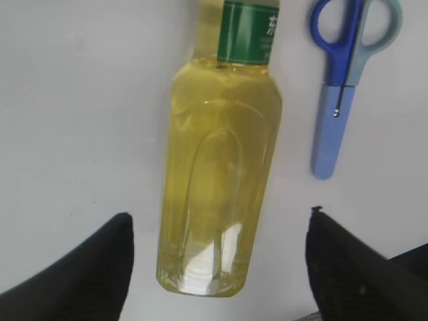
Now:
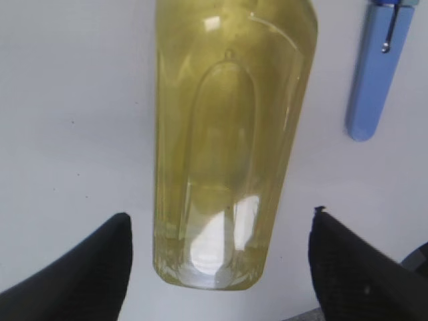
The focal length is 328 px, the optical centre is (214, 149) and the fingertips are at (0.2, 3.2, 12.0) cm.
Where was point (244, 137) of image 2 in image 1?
[230, 180]
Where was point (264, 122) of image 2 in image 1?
[245, 168]
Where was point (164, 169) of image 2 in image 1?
[170, 202]
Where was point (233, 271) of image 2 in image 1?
[220, 281]
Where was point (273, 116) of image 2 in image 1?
[252, 164]
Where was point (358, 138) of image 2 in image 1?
[321, 177]
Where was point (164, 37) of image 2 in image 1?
[177, 108]
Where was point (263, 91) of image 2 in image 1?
[244, 147]
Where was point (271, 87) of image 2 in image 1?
[249, 144]
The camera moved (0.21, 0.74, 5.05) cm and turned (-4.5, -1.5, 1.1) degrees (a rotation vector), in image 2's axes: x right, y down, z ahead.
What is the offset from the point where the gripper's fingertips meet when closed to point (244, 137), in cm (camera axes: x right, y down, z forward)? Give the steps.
Same point in image 1: (230, 180)
Lens distortion: small
Without the rotation = (230, 180) rotated by (4.5, 1.5, -1.1) degrees = (239, 154)
Shift in y = 154 − 137 = 17 px
Pixels from centre = 154 − 149 = 5 px
Depth = (focal length × move down − pixels from centre × move ahead) / shift = (328 × 0.74 − 5 × 5.05) / 17 = (242.72 − 25.25) / 17 = 217.47 / 17 = 12.8 cm
Right of the camera = (x − centre x) × depth / focal length = (244 − 214) × 12.8 / 328 = 1.2 cm
Down from the camera = (y − centre y) × depth / focal length = (137 − 149) × 12.8 / 328 = -0.5 cm
Offset = (right, down, depth) − fingertips = (1.2, -0.5, 12.8) − (0.2, 3.2, 12.0) = (1.0, -3.7, 0.8) cm
Between the fingers? no
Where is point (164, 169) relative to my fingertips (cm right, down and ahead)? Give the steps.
Same point in image 1: (170, 202)
Lens distortion: small
Without the rotation = (170, 202) rotated by (4.5, 1.5, -1.1) degrees = (180, 176)
Shift in x = 180 − 164 = 16 px
Pixels from centre = 180 − 214 = -34 px
Depth = (focal length × move right − pixels from centre × move ahead) / shift = (328 × 0.21 − (-34) × 5.05) / 16 = (68.88 − (-171.7)) / 16 = 240.58 / 16 = 15.0 cm
Right of the camera = (x − centre x) × depth / focal length = (164 − 214) × 15.0 / 328 = -2.3 cm
Down from the camera = (y − centre y) × depth / focal length = (169 − 149) × 15.0 / 328 = 0.9 cm
Offset = (right, down, depth) − fingertips = (-2.3, 0.9, 15.0) − (0.2, 3.2, 12.0) = (-2.5, -2.3, 3.0) cm
Between the fingers? no
